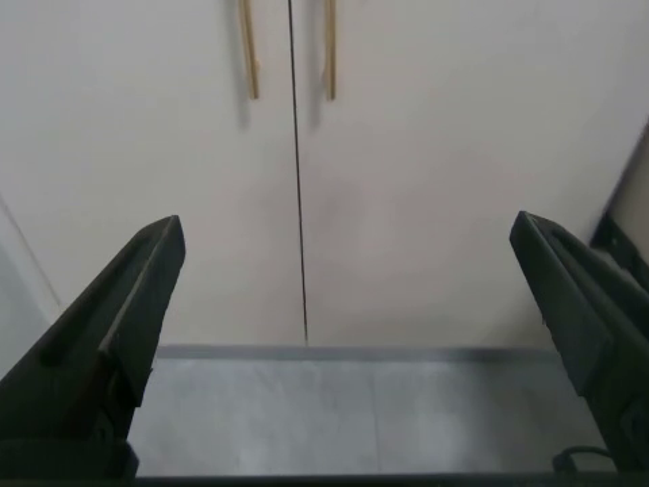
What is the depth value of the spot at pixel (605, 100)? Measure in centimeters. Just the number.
50.1

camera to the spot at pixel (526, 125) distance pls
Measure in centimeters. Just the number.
52.0

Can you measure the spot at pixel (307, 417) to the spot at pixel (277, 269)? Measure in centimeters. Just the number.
33.2

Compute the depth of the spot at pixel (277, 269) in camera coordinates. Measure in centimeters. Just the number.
67.7

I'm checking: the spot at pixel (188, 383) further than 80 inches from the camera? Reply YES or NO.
NO

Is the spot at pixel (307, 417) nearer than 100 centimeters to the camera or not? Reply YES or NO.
YES

